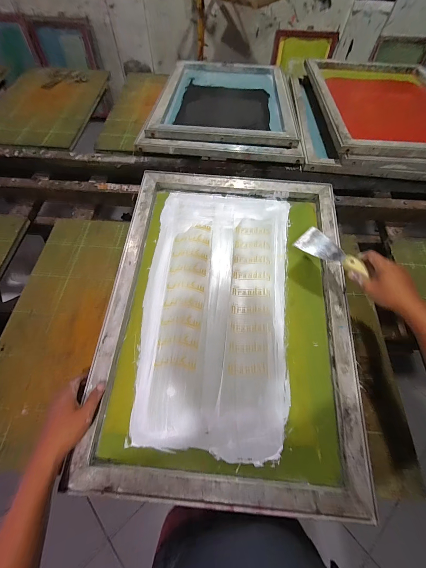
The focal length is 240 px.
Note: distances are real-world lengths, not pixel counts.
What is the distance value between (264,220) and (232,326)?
0.997 ft

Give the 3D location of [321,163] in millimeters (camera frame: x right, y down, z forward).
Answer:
(334, -369, 739)

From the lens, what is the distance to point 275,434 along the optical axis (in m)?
0.447

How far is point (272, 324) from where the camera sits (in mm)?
534

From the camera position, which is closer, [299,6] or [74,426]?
[74,426]

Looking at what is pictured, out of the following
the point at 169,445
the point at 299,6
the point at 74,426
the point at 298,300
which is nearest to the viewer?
the point at 74,426

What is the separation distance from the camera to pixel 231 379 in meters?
0.486

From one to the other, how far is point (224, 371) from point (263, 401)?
9.2 centimetres

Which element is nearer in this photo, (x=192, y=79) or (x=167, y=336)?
(x=167, y=336)

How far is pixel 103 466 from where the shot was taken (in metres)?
0.409

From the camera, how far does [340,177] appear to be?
2.485 ft

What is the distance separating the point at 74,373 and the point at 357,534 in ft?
4.432

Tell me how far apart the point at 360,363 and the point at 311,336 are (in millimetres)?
127

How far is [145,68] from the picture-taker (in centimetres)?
205.7

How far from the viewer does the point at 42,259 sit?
2.096 ft

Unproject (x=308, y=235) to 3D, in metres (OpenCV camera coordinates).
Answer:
(0.214, -0.110, 0.542)

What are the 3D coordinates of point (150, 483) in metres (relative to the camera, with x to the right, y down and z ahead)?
(-0.103, 0.330, 0.398)

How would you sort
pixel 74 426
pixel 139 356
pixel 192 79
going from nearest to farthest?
pixel 74 426
pixel 139 356
pixel 192 79

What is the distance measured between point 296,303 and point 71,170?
2.695 feet

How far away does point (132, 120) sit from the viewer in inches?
36.45

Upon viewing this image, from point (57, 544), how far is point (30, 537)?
1036 millimetres

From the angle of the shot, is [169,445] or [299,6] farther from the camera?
[299,6]

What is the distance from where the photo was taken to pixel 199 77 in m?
1.018
